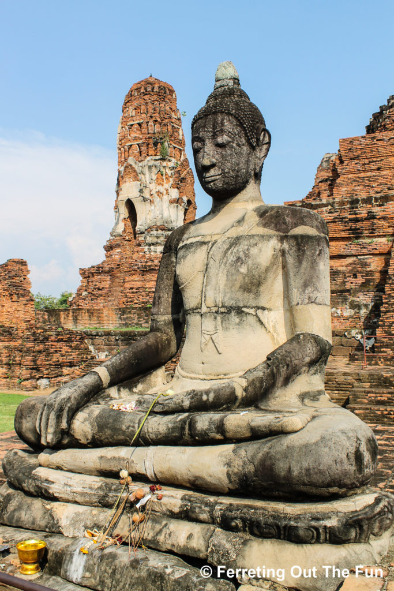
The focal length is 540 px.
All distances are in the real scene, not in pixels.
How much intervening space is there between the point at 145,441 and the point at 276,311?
1.13m

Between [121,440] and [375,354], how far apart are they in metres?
7.84

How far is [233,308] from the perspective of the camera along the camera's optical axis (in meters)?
3.35

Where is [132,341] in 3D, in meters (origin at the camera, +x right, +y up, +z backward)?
(-1.57, -1.12, -13.09)

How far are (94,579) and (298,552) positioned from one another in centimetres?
98

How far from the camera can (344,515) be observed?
2.34 metres

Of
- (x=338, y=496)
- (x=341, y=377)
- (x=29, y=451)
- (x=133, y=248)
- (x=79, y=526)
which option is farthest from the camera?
(x=133, y=248)

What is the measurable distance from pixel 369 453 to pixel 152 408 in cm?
121

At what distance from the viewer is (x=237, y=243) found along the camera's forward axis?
3410 millimetres

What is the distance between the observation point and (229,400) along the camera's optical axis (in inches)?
117

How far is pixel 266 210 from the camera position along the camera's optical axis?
3.51 metres

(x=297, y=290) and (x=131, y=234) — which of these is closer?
(x=297, y=290)

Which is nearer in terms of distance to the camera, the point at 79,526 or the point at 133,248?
the point at 79,526

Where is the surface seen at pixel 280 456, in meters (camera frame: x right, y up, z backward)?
(0.39, -0.75, -2.49)

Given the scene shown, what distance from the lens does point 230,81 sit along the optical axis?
12.3ft

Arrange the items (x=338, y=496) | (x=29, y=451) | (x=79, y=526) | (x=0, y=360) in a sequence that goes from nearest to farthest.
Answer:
1. (x=338, y=496)
2. (x=79, y=526)
3. (x=29, y=451)
4. (x=0, y=360)

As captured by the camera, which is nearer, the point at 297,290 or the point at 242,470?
the point at 242,470

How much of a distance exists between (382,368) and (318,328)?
21.1 feet

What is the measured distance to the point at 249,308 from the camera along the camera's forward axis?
3336 millimetres

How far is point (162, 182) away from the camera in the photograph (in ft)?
85.9

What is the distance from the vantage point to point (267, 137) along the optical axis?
378cm

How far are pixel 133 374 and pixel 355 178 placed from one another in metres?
13.8

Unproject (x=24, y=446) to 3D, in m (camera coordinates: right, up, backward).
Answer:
(-1.47, -1.29, -4.58)
